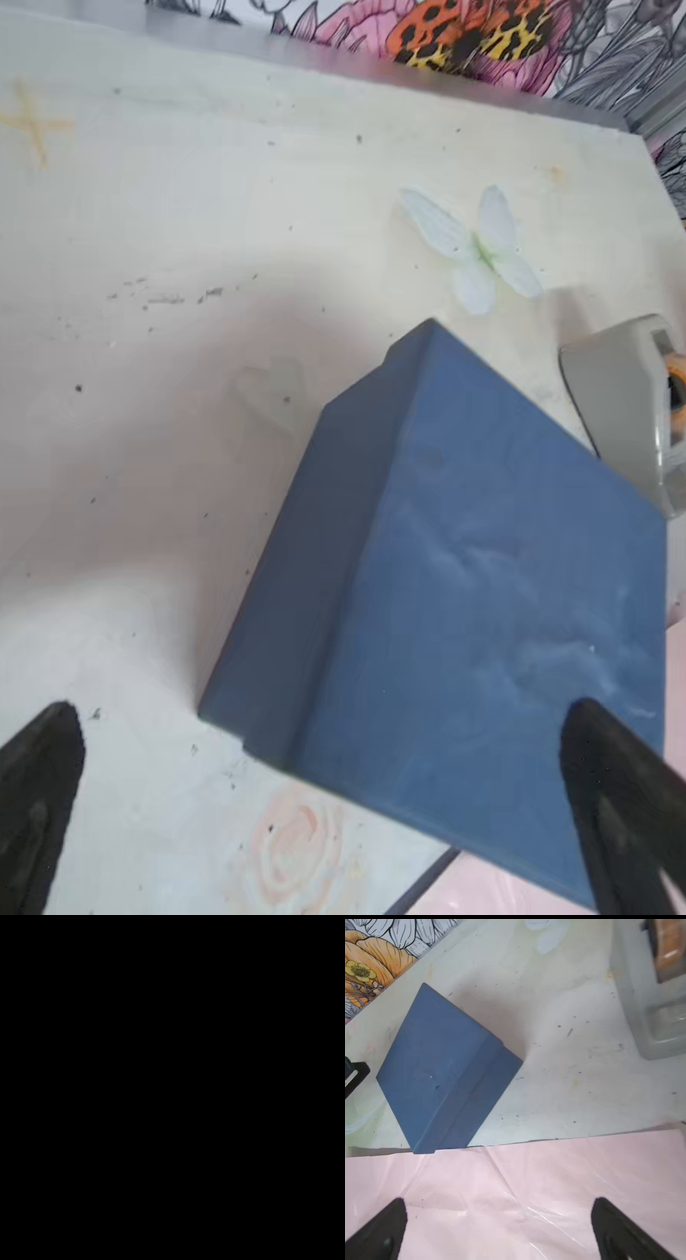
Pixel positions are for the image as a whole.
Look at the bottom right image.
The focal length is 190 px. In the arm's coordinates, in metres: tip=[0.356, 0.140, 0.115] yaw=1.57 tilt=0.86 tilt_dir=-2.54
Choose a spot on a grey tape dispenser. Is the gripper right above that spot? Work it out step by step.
Grey tape dispenser: pixel (680, 999)
Going straight down, the gripper lands at: (559, 1176)
Error right in the image ≈ 0.099 m
Error up in the image ≈ 0.119 m
Image right, in the arm's axes = (cos(yaw), sin(yaw)) = (cos(1.57), sin(1.57)) = (0.001, 1.000)
Image up, in the arm's axes = (-sin(yaw), cos(yaw)) = (-1.000, 0.001)
Move = error right × image right + error up × image up = 0.099 × (0.001, 1.000) + 0.119 × (-1.000, 0.001) = (-0.119, 0.099) m
Target = tip + move = (0.356, 0.140) + (-0.119, 0.099) = (0.237, 0.239) m
Length of the move = √((-0.119)² + 0.099²) = 0.155 m
Lined up (within 0.02 m)? 0.155 ≥ 0.02, so no
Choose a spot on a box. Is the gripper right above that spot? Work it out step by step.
Box: pixel (444, 1072)
Going straight down, the gripper lands at: (559, 1176)
Error right in the image ≈ -0.080 m
Error up in the image ≈ 0.091 m
Image right, in the arm's axes = (cos(yaw), sin(yaw)) = (cos(1.57), sin(1.57)) = (0.001, 1.000)
Image up, in the arm's axes = (-sin(yaw), cos(yaw)) = (-1.000, 0.001)
Move = error right × image right + error up × image up = -0.080 × (0.001, 1.000) + 0.091 × (-1.000, 0.001) = (-0.091, -0.080) m
Target = tip + move = (0.356, 0.140) + (-0.091, -0.080) = (0.265, 0.060) m
Length of the move = √((-0.091)² + (-0.080)²) = 0.121 m
Lined up (within 0.02 m)? 0.121 ≥ 0.02, so no
